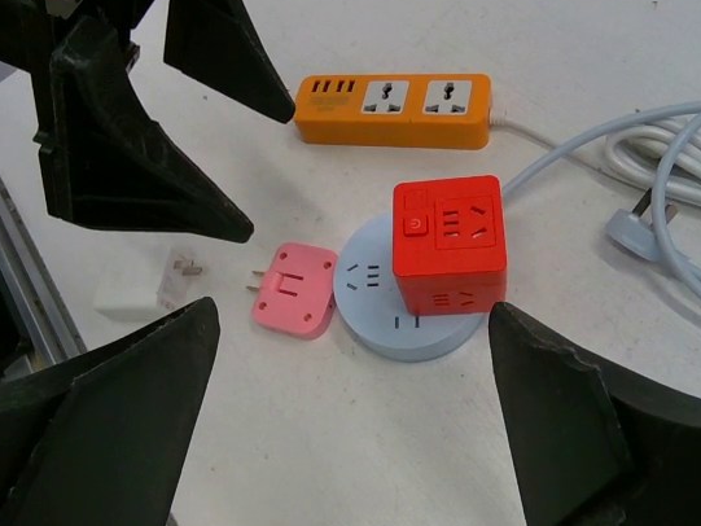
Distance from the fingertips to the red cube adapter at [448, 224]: 5.4 in.
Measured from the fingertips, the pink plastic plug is 8.3 in away.
